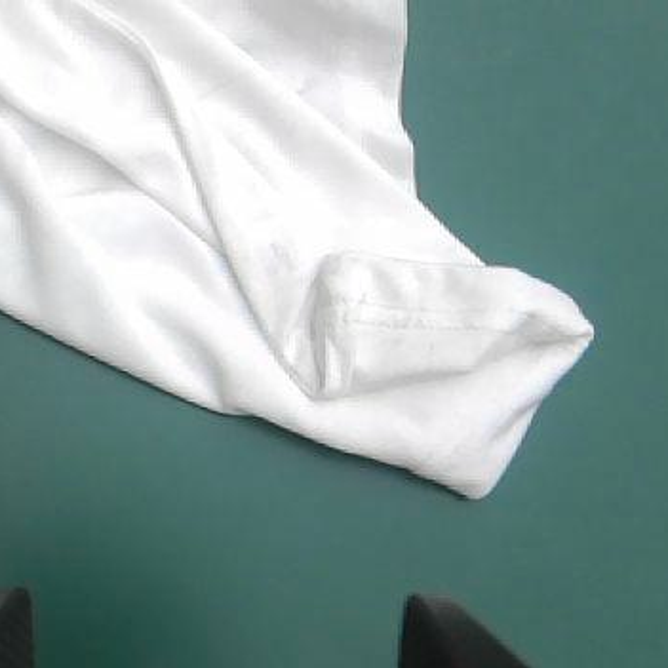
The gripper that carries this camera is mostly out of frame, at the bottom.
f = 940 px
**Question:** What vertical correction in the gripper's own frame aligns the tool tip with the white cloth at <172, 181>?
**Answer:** up 3.8 cm

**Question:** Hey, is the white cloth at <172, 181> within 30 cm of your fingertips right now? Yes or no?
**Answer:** yes

